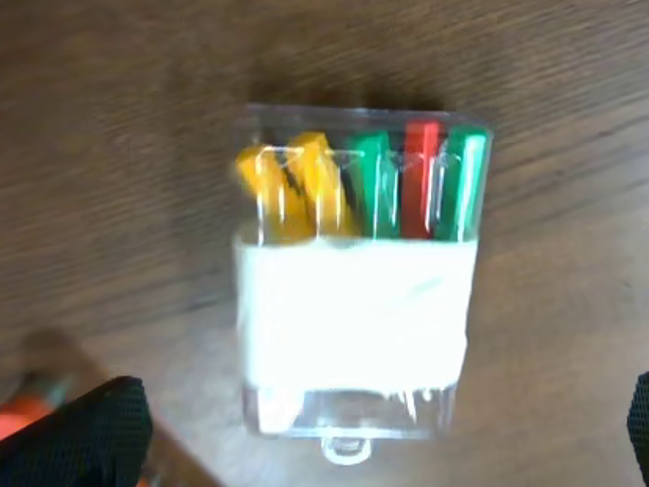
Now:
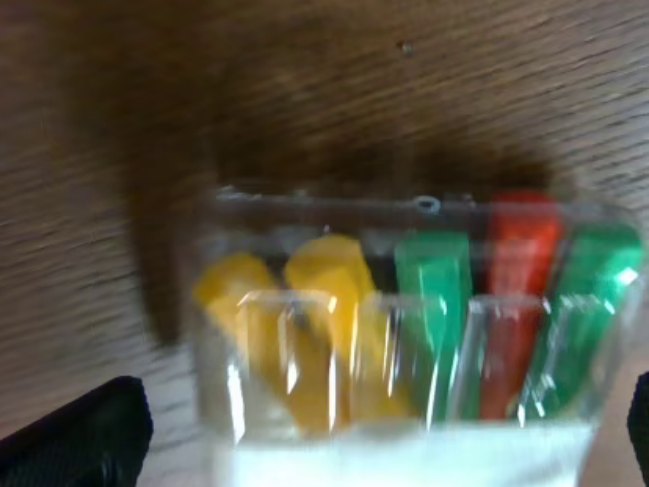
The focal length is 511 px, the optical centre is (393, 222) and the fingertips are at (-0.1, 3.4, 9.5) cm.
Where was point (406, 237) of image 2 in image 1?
[353, 133]
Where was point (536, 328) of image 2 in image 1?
[428, 173]
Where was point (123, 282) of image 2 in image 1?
[190, 176]
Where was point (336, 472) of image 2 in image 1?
[314, 266]
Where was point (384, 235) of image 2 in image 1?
[341, 134]
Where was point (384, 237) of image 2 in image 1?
[340, 129]
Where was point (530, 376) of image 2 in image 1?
[428, 210]
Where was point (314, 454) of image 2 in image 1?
[300, 253]
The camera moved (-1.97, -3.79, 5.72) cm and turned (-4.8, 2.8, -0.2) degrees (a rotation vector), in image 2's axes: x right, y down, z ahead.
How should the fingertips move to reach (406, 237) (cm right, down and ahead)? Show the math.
Match in image 1: (353, 133)
Lens distortion: small
With the camera's turn undone = (353, 133) rotated by (4.8, -2.8, 0.2) degrees = (327, 87)
Shift in y = 87 − 237 = -150 px
Pixels from centre = 87 − 222 = -135 px
Depth = (focal length × move down − pixels from centre × move ahead) / shift = (511 × (-3.79) − (-135) × 5.72) / (-150) = (-1936.69 − (-772.2)) / (-150) = -1164.49 / (-150) = 7.8 cm
Right of the camera = (x − centre x) × depth / focal length = (406 − 393) × 7.8 / 511 = 0.2 cm
Down from the camera = (y − centre y) × depth / focal length = (237 − 222) × 7.8 / 511 = 0.2 cm
Offset = (right, down, depth) − fingertips = (0.2, 0.2, 7.8) − (-0.1, 3.4, 9.5) = (0.3, -3.2, -1.7) cm
Is that point where the fingertips would close? no
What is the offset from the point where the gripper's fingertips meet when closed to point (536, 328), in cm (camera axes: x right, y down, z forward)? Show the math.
Match in image 1: (428, 173)
Lens distortion: small
With the camera's turn undone = (428, 173) rotated by (4.8, -2.8, 0.2) degrees = (403, 130)
Shift in y = 130 − 328 = -198 px
Pixels from centre = 130 − 222 = -92 px
Depth = (focal length × move down − pixels from centre × move ahead) / shift = (511 × (-3.79) − (-92) × 5.72) / (-198) = (-1936.69 − (-526.24)) / (-198) = -1410.45 / (-198) = 7.1 cm
Right of the camera = (x − centre x) × depth / focal length = (536 − 393) × 7.1 / 511 = 2.0 cm
Down from the camera = (y − centre y) × depth / focal length = (328 − 222) × 7.1 / 511 = 1.5 cm
Offset = (right, down, depth) − fingertips = (2.0, 1.5, 7.1) − (-0.1, 3.4, 9.5) = (2.1, -1.9, -2.4) cm
Is that point where the fingertips would close? no
